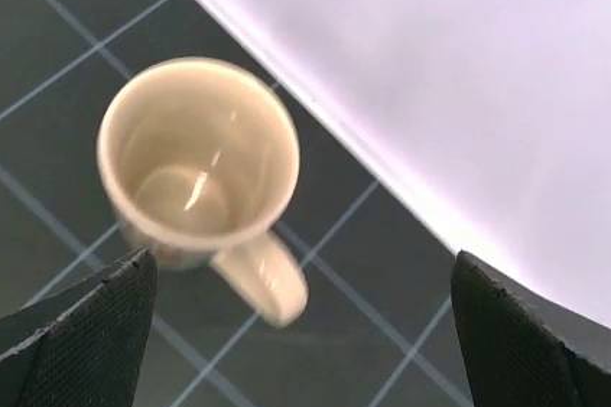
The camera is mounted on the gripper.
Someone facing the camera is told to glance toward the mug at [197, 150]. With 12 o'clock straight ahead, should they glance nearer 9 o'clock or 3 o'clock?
3 o'clock

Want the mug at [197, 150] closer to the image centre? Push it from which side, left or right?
left

